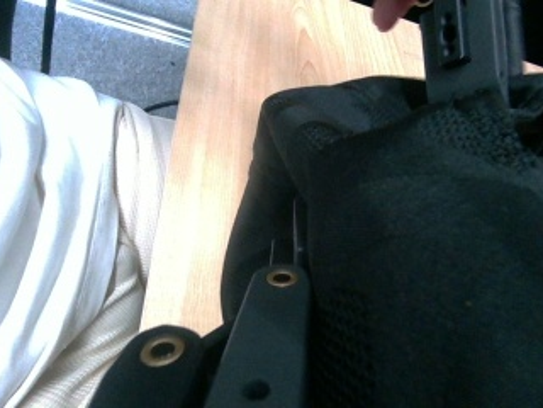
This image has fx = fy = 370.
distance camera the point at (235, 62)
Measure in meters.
0.362 meters
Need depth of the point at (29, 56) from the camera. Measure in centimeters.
102.6 centimeters
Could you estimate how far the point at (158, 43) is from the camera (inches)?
47.1 inches
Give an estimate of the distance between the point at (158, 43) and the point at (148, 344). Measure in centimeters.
130.0 centimeters
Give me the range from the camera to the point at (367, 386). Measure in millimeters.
64 millimeters
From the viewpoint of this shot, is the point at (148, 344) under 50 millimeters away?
nope
